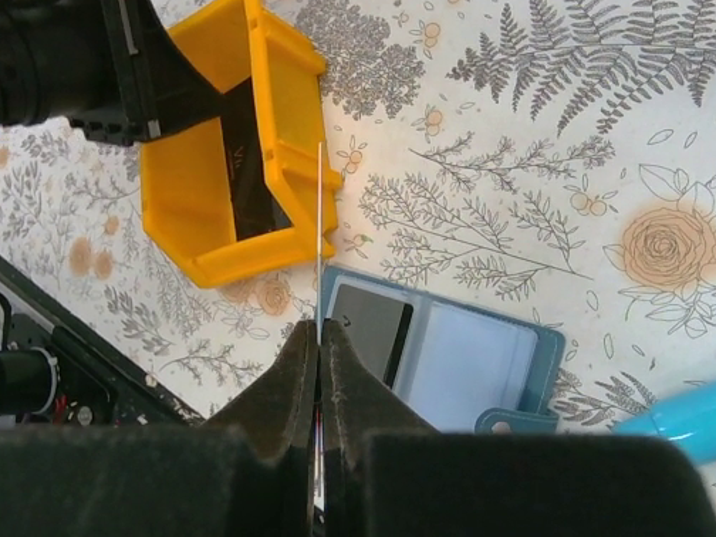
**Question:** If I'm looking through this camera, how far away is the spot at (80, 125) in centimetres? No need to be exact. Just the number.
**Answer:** 33

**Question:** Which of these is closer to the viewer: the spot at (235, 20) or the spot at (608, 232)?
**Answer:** spot at (608, 232)

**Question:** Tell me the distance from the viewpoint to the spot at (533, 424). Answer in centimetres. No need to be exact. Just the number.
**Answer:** 29

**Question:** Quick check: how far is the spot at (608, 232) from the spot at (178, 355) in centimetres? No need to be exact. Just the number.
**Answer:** 34

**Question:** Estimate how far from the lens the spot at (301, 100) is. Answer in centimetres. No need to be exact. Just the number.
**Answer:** 38

